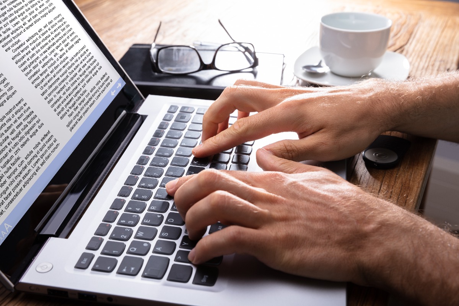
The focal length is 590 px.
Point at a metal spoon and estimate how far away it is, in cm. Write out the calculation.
Pixel: (316, 68)
Edge pixels: (301, 68), (329, 68)
Size in the image = 329 - 301 = 28 px
Actual size ≈ 3.9 cm
Distance from the camera = focal length * actual size / size in the image = 590 * 3.9 / 28 = 82.2 cm
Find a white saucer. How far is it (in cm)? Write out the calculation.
Pixel: (383, 71)
Edge pixels: (293, 70), (409, 68)
Size in the image = sqrt((409 - 293)^2 + (70 - 68)^2) = 116 px
Actual size ≈ 15.9 cm
Distance from the camera = focal length * actual size / size in the image = 590 * 15.9 / 116 = 80.9 cm
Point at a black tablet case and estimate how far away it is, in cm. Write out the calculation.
Pixel: (196, 79)
Edge pixels: (127, 74), (282, 76)
Size in the image = sqrt((282 - 127)^2 + (76 - 74)^2) = 155 px
Actual size ≈ 20.7 cm
Distance from the camera = focal length * actual size / size in the image = 590 * 20.7 / 155 = 78.8 cm
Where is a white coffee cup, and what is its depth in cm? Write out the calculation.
Pixel: (354, 42)
Edge pixels: (321, 52), (389, 31)
Size in the image = sqrt((389 - 321)^2 + (52 - 31)^2) = 71 px
Actual size ≈ 9.5 cm
Distance from the camera = focal length * actual size / size in the image = 590 * 9.5 / 71 = 78.9 cm
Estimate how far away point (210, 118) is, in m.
0.673
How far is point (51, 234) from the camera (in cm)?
57.9
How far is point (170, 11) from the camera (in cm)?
107.6
